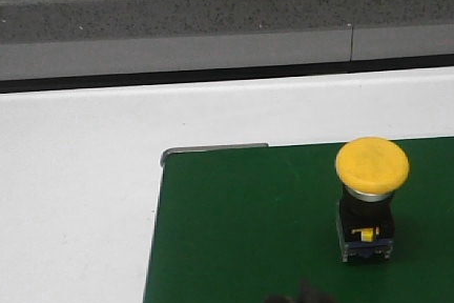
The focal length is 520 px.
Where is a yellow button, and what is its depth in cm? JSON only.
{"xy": [372, 164], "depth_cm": 26.1}
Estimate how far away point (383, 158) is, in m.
0.26
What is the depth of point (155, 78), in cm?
53.6
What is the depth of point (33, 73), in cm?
52.4
